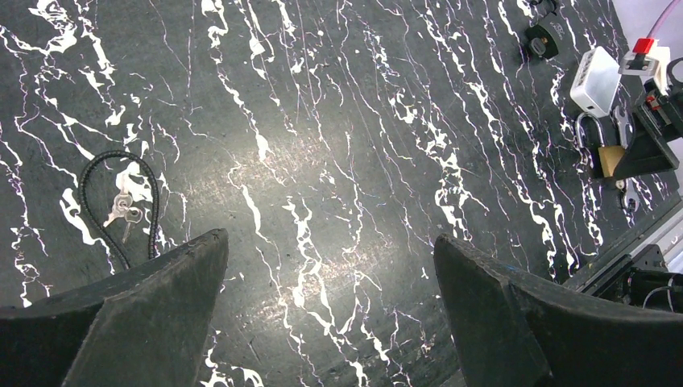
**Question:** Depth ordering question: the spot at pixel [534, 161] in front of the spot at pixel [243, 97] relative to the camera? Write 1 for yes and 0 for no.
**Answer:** 0

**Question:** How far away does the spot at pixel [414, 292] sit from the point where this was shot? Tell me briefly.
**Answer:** It's about 42.0 centimeters away.

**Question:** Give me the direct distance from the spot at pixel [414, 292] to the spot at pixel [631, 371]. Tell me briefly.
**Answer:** Best guess: 38.0 centimeters.

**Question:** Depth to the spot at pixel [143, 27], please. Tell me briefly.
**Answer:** 33.4 centimeters or so.

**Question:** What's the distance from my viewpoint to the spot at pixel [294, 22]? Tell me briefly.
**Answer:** The depth is 39.4 centimeters.

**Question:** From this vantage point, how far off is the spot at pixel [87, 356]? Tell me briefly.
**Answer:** Its depth is about 6.6 centimeters.

